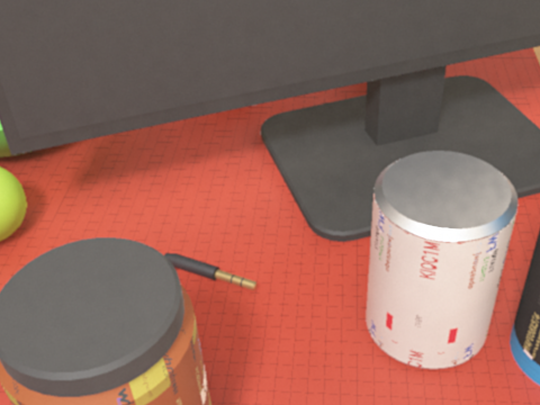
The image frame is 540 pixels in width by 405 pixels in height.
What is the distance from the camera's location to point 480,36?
20.30 inches

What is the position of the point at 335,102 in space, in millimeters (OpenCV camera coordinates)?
(59, -89, 618)

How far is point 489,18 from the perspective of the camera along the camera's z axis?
1.667ft

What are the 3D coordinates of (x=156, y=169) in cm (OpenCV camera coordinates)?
(-9.3, -2.7, 57.1)

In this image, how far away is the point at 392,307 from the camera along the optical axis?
0.382 metres

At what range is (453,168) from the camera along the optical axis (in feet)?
1.220

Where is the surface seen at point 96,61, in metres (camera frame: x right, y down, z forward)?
(-0.110, -0.089, 0.437)

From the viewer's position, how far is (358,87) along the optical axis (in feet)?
2.152

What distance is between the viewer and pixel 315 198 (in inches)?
20.29

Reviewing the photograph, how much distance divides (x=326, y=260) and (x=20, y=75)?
23.2 cm

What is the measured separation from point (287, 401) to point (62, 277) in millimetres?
159

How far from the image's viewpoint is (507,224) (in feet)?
1.120

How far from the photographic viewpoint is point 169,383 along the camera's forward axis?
283mm

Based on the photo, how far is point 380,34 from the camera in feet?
1.602
